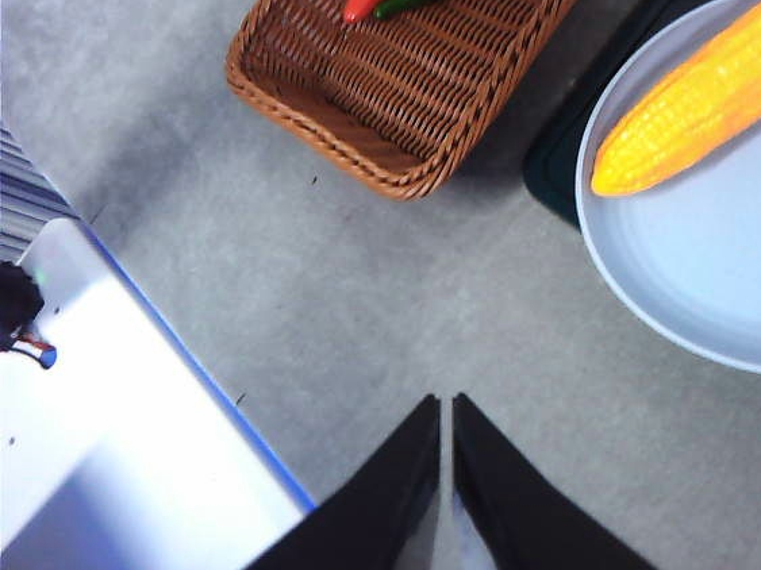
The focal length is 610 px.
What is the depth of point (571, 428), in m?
0.325
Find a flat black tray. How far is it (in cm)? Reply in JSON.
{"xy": [556, 146], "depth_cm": 36.1}
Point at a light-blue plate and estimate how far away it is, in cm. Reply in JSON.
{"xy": [758, 269], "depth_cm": 30.3}
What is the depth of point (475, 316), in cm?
36.0
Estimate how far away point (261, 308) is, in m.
0.420
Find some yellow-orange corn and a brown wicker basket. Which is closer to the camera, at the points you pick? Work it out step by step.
Yellow-orange corn: pixel (719, 85), depth ≈ 28.8 cm
Brown wicker basket: pixel (406, 77), depth ≈ 40.6 cm
Comparison: 28.8 < 40.6
Closer: yellow-orange corn
